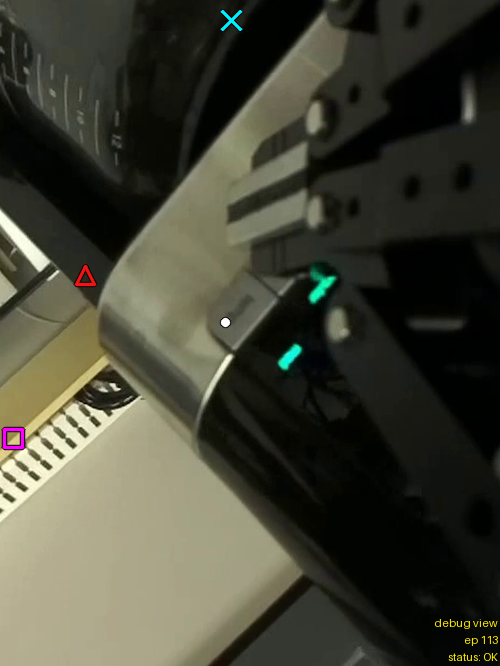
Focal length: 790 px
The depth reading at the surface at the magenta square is 560 mm.
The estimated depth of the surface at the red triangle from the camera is 284 mm.
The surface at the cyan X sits 252 mm from the camera.
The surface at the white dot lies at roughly 179 mm from the camera.
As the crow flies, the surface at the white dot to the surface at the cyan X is 121 mm.
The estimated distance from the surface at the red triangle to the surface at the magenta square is 314 mm.
